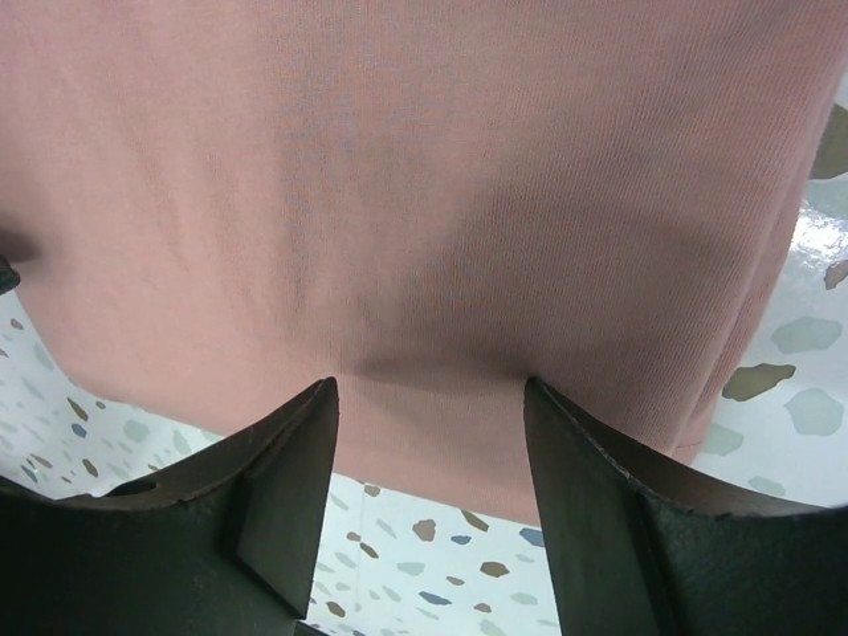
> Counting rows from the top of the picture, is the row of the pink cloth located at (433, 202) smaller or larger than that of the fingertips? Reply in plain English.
The row number is smaller for the pink cloth located at (433, 202).
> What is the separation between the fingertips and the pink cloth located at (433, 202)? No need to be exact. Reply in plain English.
From the end effector fingertips to the pink cloth it is 53 mm.
